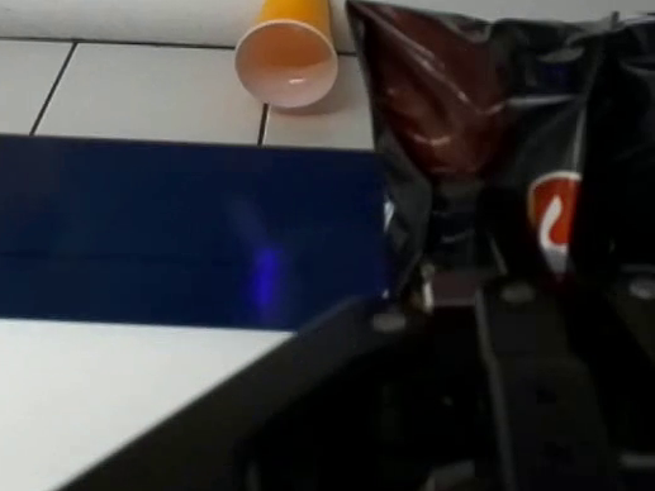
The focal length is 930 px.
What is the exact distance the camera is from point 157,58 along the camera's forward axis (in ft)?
2.949

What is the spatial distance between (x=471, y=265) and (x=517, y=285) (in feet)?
0.088

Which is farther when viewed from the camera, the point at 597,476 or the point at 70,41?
the point at 70,41

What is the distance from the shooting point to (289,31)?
78.0 centimetres

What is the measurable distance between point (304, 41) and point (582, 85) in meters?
0.650

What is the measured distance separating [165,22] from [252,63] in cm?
15.5

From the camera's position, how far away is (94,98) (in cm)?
84.9

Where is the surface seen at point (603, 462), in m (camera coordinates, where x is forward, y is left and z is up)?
(0.089, -0.026, -0.020)

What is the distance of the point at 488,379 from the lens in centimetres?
10.3

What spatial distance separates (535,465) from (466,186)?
0.077m

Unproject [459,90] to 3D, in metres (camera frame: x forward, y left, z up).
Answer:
(0.161, -0.023, 0.027)

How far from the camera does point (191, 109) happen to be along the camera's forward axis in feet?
2.751

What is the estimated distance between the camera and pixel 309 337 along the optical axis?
11.9cm

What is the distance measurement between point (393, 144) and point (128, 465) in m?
0.085

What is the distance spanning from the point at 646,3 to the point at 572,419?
0.840m

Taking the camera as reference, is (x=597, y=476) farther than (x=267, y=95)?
No

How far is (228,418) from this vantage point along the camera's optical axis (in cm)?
10.4

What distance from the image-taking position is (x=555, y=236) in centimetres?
14.4

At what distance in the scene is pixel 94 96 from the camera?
33.44 inches

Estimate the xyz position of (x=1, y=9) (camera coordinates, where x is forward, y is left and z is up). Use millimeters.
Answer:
(914, 322, 234)
